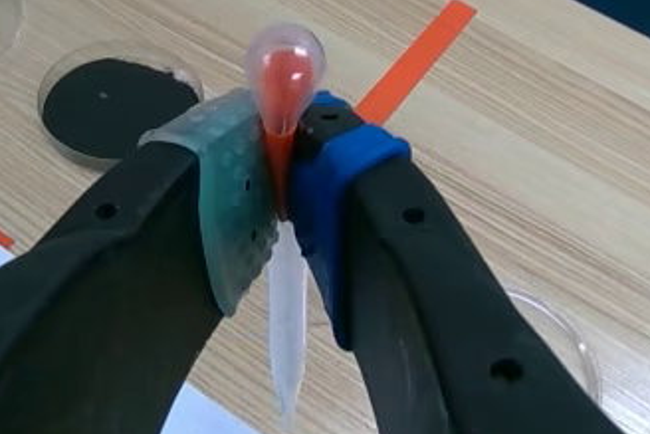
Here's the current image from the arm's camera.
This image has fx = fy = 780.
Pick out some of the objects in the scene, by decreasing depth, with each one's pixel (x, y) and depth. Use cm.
- red tape strip: [387, 96], 47.8 cm
- clear petri dish: [96, 104], 43.3 cm
- clear petri dish: [559, 331], 39.4 cm

